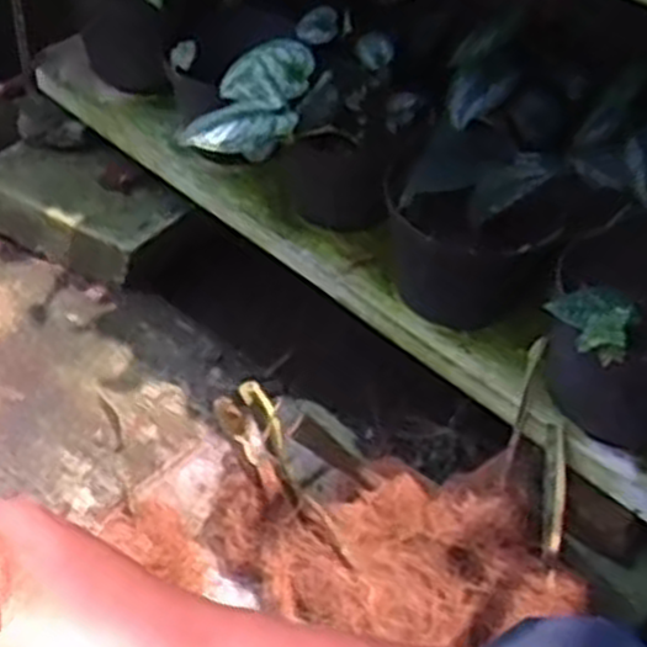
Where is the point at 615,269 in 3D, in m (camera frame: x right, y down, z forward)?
(0.270, -0.051, 0.925)

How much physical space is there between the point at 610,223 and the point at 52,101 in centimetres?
73.4

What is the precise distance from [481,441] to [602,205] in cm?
39.0

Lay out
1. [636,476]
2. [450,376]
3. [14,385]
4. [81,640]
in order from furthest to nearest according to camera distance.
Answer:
[14,385]
[450,376]
[636,476]
[81,640]

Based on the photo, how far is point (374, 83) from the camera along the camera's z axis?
3.400 feet

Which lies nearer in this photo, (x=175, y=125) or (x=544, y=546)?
(x=544, y=546)

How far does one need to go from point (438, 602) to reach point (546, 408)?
0.681ft

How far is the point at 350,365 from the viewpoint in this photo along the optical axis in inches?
49.02

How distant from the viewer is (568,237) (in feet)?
2.970

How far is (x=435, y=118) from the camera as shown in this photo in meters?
1.023

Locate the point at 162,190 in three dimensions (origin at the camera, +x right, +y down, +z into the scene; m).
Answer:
(-0.203, -0.168, 1.228)

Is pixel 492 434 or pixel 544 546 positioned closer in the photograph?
pixel 544 546

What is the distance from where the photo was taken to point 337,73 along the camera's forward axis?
1064mm

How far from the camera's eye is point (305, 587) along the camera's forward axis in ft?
2.994

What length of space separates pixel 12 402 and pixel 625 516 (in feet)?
2.149

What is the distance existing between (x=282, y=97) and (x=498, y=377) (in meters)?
0.338

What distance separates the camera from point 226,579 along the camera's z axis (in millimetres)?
977

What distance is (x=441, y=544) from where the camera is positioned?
3.079ft

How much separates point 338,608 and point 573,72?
1.922ft

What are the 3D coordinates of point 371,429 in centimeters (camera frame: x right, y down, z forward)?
(5.9, 13.1, 124.5)

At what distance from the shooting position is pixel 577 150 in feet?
3.339

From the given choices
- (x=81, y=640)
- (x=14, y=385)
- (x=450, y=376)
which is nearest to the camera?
(x=81, y=640)

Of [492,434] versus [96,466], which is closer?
[96,466]
